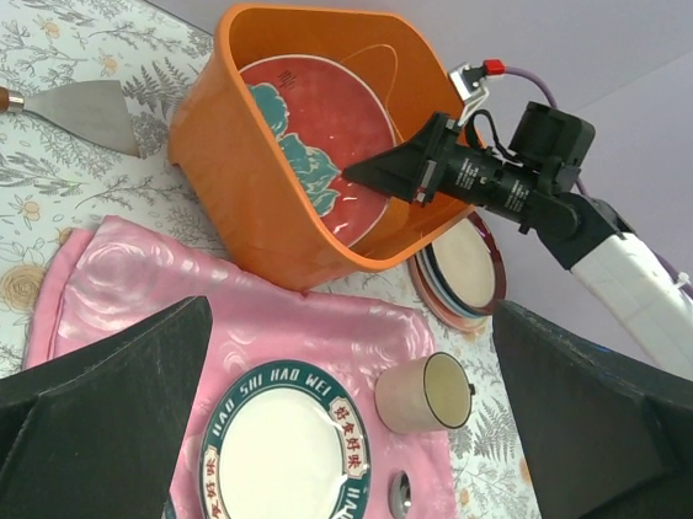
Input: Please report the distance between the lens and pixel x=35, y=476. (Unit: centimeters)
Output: The depth is 7.1 centimeters.
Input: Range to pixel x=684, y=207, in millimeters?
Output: That's 721 millimeters.
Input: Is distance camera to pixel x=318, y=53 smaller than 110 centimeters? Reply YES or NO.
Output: YES.
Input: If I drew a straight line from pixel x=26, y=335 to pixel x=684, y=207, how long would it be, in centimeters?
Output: 85.3 centimeters or so.
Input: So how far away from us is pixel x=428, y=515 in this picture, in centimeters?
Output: It's roughly 58.0 centimeters from the lens.
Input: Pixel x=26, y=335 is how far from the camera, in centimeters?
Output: 37.7 centimeters from the camera.
